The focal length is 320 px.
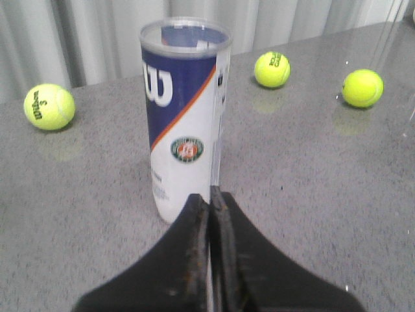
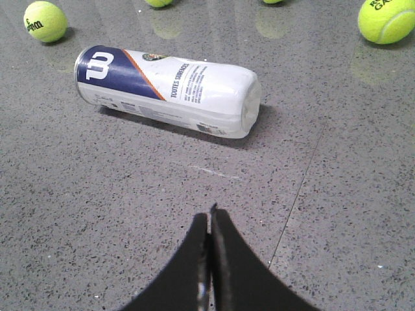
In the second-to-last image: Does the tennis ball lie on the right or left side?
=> right
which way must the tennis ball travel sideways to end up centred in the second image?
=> left
